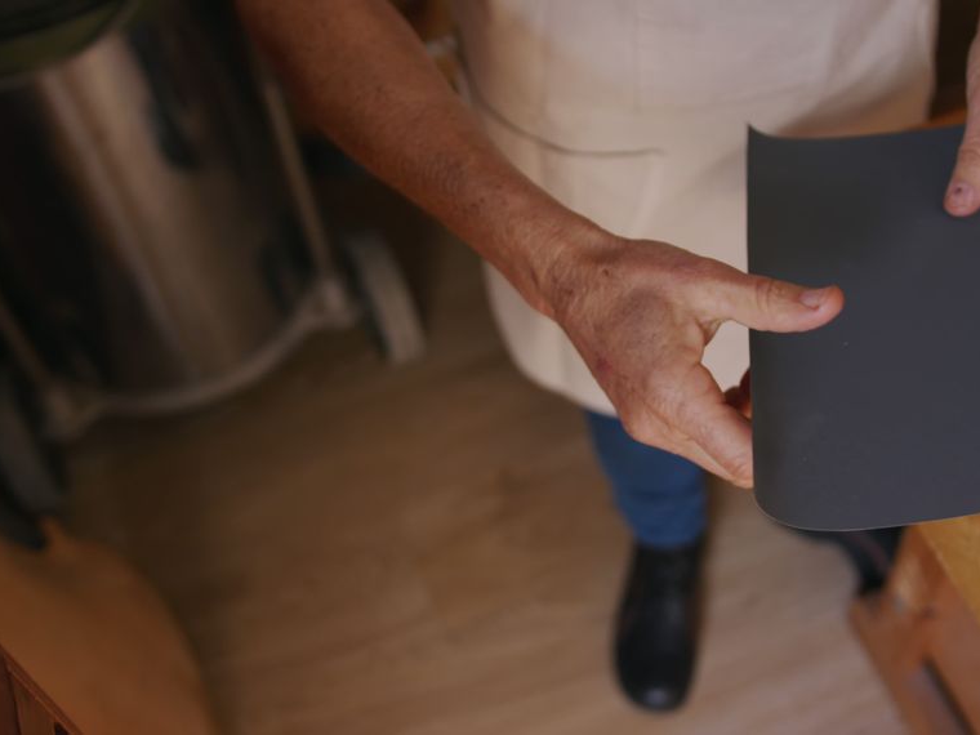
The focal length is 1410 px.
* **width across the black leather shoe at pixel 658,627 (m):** 0.10
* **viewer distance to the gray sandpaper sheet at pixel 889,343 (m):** 1.01
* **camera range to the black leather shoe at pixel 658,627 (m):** 1.69
